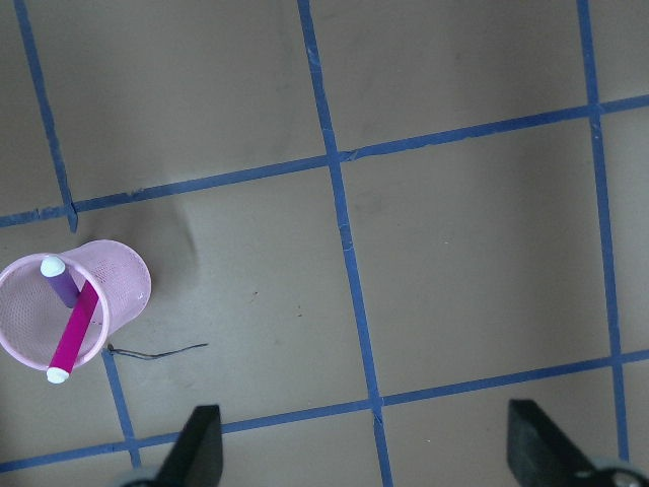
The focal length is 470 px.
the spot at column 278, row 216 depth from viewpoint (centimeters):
43.7
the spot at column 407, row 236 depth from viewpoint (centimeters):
44.0
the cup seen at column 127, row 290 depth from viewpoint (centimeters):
39.7
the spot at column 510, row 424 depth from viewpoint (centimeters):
14.2
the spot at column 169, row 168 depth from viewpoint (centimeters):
43.0
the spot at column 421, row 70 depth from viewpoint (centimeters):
41.8
